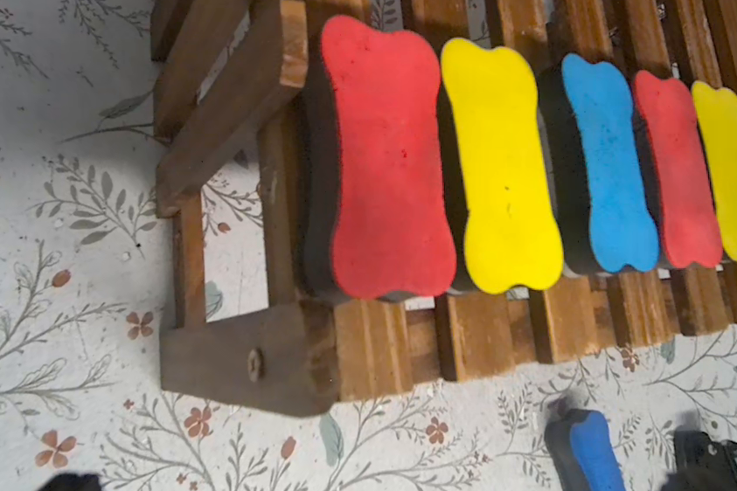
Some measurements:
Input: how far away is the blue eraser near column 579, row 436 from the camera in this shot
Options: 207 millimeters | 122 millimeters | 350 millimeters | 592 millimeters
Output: 350 millimeters
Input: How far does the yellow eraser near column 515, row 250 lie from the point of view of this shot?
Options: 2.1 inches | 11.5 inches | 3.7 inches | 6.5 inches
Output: 6.5 inches
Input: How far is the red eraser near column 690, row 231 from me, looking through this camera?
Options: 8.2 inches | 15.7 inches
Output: 8.2 inches
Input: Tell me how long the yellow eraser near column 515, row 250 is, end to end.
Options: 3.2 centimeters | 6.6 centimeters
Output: 6.6 centimeters
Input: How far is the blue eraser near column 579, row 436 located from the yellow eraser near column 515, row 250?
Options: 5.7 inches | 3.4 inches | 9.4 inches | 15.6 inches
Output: 9.4 inches
